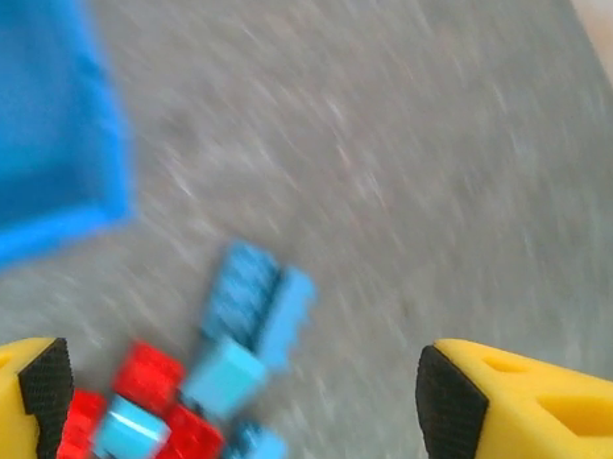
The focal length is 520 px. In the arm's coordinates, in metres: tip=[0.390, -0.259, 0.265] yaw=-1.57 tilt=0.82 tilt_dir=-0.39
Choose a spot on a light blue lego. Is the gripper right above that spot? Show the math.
Light blue lego: at (131, 435)
Spot straight below the gripper: (97, 337)
Offset right in the picture ≈ 0.019 m
Offset up in the picture ≈ -0.053 m
Picture right, in the arm's axes = (cos(yaw), sin(yaw)) = (cos(-1.57), sin(-1.57)) = (0.001, -1.000)
Picture up, in the arm's axes = (-sin(yaw), cos(yaw)) = (1.000, 0.001)
Move = offset right * picture right + offset up * picture up = 0.019 * (0.001, -1.000) + (-0.053) * (1.000, 0.001) = (-0.053, -0.019) m
Target = tip + move = (0.390, -0.259) + (-0.053, -0.019) = (0.337, -0.278) m
Length of the move = sqrt((-0.053)^2 + (-0.019)^2) = 0.056 m
Lined up (within 0.02 m)? 0.056 >= 0.02, so no
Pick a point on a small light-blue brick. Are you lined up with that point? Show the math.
Small light-blue brick: at (294, 294)
Spot straight below the gripper: (97, 337)
Offset right in the picture ≈ 0.121 m
Offset up in the picture ≈ 0.026 m
Picture right, in the arm's axes = (cos(yaw), sin(yaw)) = (cos(-1.57), sin(-1.57)) = (0.001, -1.000)
Picture up, in the arm's axes = (-sin(yaw), cos(yaw)) = (1.000, 0.001)
Move = offset right * picture right + offset up * picture up = 0.121 * (0.001, -1.000) + 0.026 * (1.000, 0.001) = (0.026, -0.121) m
Target = tip + move = (0.390, -0.259) + (0.026, -0.121) = (0.416, -0.380) m
Length of the move = sqrt(0.026^2 + (-0.121)^2) = 0.124 m
Lined up (within 0.02 m)? 0.124 >= 0.02, so no
